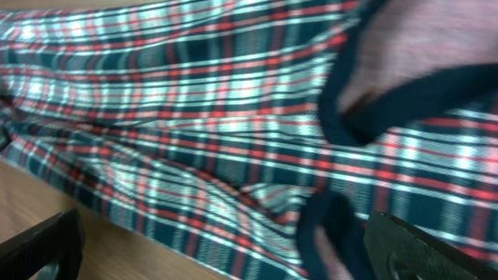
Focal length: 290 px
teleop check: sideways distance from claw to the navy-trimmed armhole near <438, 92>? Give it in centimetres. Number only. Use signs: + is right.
11.2
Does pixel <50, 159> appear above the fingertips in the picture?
yes
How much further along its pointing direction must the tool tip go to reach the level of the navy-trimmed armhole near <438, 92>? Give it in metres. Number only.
0.078
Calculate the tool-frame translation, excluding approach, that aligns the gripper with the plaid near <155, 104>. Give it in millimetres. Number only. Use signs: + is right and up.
[-68, -27]
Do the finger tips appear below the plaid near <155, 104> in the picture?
yes
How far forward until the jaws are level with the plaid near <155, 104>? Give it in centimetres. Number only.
16.6
